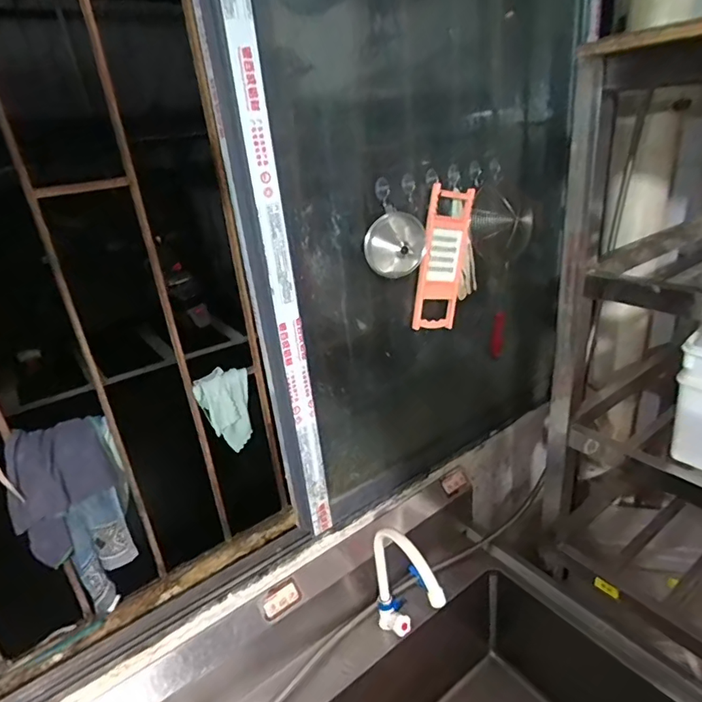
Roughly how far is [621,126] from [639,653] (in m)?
0.95

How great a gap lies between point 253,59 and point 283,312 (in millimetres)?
350

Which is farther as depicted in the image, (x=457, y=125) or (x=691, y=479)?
(x=457, y=125)

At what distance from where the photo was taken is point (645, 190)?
1025mm

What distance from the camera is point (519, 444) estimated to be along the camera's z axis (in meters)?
1.28

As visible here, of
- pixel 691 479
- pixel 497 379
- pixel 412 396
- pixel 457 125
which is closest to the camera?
pixel 691 479

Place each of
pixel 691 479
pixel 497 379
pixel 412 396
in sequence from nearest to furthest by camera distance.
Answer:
pixel 691 479 → pixel 412 396 → pixel 497 379

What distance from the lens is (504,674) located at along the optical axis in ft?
3.69

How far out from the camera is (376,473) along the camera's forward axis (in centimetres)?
102.1

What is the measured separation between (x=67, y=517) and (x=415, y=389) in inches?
26.21

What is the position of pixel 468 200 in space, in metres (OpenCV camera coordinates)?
(0.225, -0.288, 0.931)

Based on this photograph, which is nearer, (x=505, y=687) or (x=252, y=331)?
(x=252, y=331)

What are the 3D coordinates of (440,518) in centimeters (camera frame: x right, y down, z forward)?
(20.7, 38.5, 112.3)

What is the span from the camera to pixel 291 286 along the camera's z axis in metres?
0.77

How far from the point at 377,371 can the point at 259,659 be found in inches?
23.29

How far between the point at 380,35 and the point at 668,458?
3.294 ft

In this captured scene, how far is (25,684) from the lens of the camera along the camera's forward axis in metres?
0.77

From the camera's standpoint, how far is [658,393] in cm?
125.2

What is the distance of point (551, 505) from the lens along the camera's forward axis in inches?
45.94

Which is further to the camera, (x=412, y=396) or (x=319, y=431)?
(x=412, y=396)

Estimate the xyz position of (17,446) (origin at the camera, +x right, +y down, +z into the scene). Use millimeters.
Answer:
(-476, 136, 696)

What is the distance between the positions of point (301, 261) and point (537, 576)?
0.82m

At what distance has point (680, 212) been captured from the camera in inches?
42.77
